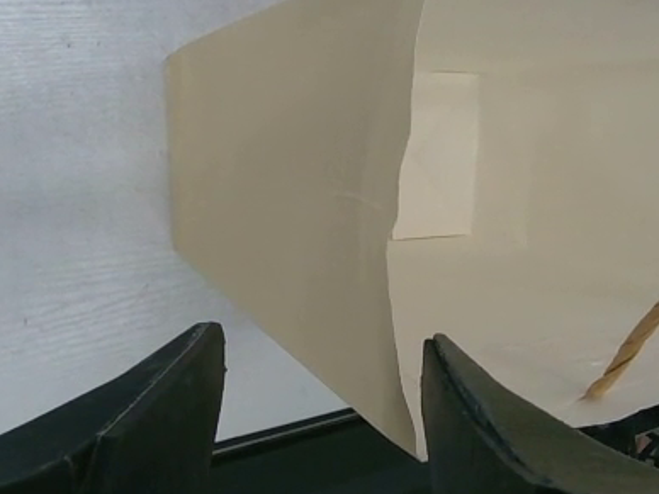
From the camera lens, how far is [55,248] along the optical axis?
1.198 ft

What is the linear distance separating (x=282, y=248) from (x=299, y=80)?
0.053 meters

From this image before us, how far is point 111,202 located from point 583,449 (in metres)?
0.333

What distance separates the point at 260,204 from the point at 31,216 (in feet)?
0.605

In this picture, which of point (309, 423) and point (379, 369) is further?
point (309, 423)

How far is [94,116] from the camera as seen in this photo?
1.189ft

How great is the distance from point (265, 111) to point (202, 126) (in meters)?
0.085

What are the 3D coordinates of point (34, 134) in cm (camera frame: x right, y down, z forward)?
(-15.4, -5.9, 35.2)

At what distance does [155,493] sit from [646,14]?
0.711ft

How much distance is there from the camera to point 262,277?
0.769 ft

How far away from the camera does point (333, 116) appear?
0.176 meters

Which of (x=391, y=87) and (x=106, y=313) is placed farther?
(x=106, y=313)

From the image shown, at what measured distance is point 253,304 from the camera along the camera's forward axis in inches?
9.61

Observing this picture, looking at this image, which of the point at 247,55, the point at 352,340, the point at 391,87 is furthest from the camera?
the point at 247,55

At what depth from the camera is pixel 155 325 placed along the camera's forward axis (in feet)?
1.293

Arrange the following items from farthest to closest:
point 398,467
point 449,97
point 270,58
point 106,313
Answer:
point 398,467 > point 449,97 > point 106,313 > point 270,58

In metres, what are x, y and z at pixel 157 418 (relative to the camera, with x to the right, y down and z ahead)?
(-0.026, 0.026, 0.099)

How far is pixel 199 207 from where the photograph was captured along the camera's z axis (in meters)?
0.318

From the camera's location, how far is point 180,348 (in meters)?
0.127

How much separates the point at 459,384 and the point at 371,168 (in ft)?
0.216

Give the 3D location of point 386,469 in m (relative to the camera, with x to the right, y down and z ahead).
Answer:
(0.041, 0.161, 0.479)

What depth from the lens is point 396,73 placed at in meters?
0.146

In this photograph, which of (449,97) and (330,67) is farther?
(449,97)
